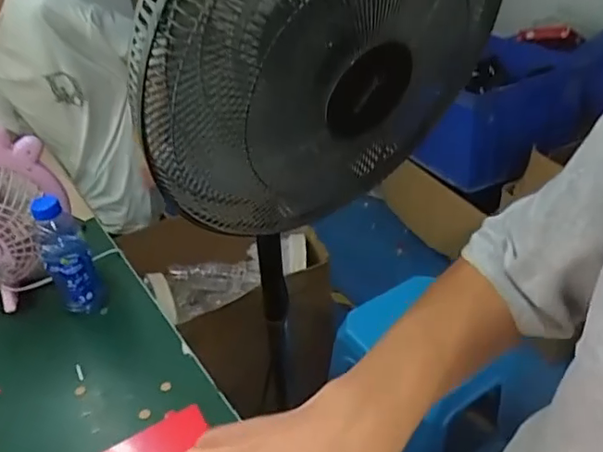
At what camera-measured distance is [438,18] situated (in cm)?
59.1

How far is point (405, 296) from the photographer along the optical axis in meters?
1.245

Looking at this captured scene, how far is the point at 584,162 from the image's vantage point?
29.2 centimetres

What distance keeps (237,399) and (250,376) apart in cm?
5.7

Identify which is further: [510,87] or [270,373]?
[510,87]

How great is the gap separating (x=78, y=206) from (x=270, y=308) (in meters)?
0.538

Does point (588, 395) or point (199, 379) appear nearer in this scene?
point (588, 395)

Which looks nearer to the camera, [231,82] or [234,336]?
[231,82]

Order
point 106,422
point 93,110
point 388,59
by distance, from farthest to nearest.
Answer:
point 93,110 > point 106,422 > point 388,59

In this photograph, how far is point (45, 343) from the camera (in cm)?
87.1

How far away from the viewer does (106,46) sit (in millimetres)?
1339

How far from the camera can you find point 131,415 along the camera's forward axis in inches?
30.32

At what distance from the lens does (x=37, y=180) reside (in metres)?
0.916

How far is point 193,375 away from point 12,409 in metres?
0.257

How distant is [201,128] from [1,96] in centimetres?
109.0

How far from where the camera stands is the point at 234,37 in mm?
576

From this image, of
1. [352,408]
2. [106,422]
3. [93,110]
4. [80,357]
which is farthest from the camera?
[93,110]

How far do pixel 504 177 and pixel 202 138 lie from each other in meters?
1.341

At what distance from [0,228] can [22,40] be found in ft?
2.202

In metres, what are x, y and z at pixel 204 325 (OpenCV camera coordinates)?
(-0.203, 0.209, 1.153)

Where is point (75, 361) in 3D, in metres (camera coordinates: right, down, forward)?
(-0.340, 0.204, 0.833)

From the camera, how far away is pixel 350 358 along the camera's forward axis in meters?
1.213

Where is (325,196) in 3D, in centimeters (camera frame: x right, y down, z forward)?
(3.0, -3.6, 68.1)
